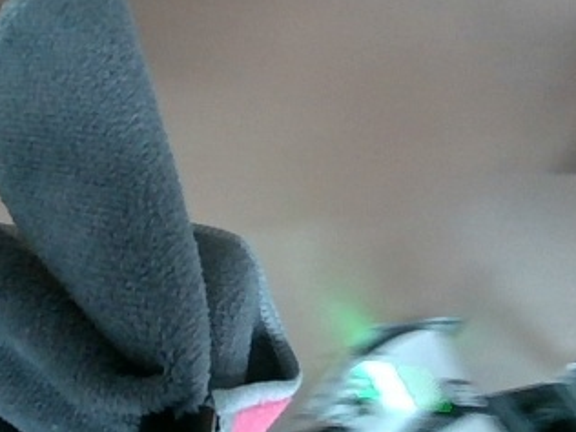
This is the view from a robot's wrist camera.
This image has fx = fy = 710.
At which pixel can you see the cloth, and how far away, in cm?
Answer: x=81, y=298, 16.3 cm
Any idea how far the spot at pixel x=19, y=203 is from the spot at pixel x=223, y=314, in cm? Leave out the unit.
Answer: 5.8
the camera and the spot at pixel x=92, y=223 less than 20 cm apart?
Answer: Yes
